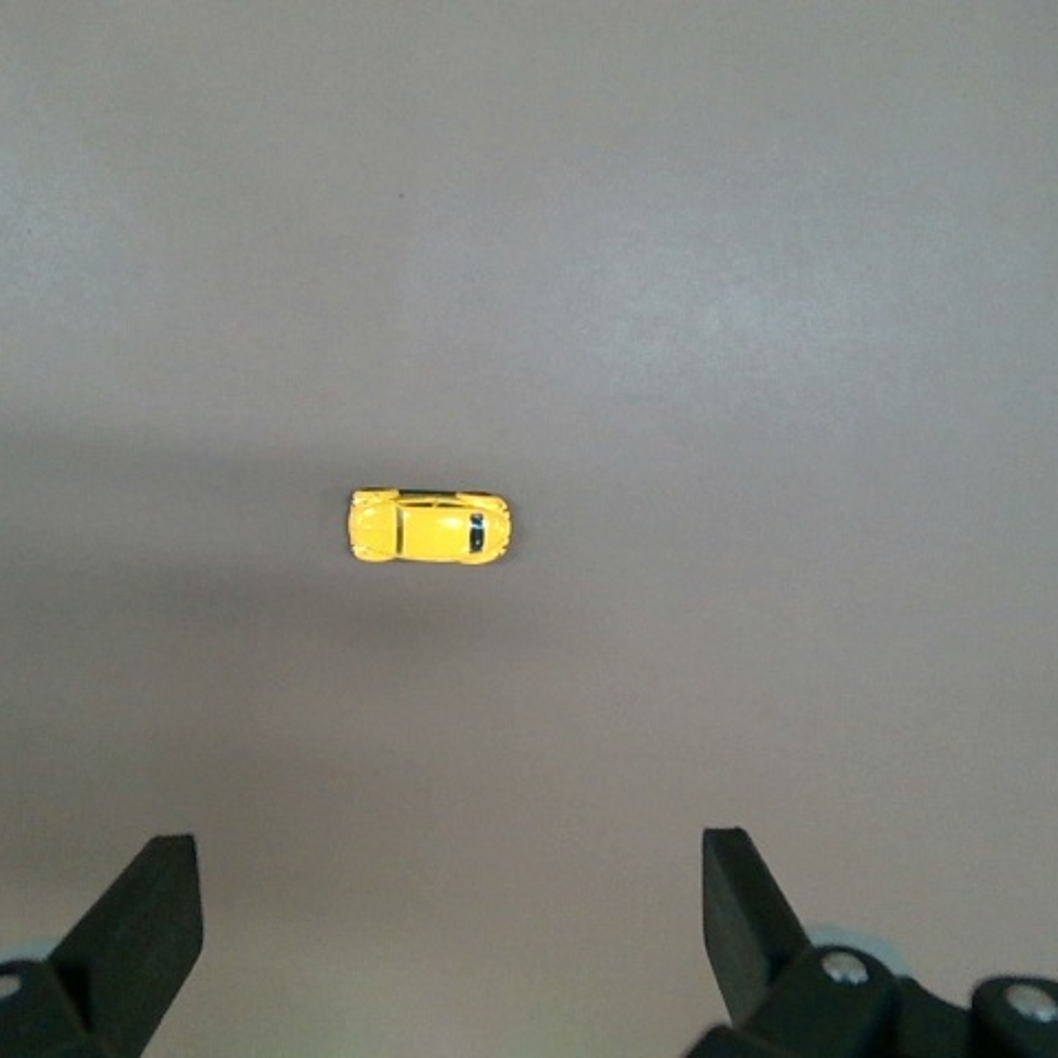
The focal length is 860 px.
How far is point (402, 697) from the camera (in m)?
0.60
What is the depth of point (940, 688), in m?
0.58
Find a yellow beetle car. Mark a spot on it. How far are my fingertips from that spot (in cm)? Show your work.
Where the fingertips would meet: pixel (454, 843), depth ~ 16.4 cm
Yellow beetle car: pixel (395, 523), depth ~ 53.4 cm
Forward = object depth - fingertip depth = 53.4 - 16.4 = 37.0 cm
Right of the fingertips ~ -6.1 cm
Down from the fingertips ~ -6.5 cm
Straight-line distance = sqrt(forward**2 + right**2 + down**2) = sqrt(37.0**2 + (-6.1)**2 + (-6.5)**2) = 38.1 cm
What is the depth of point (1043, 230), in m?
0.52
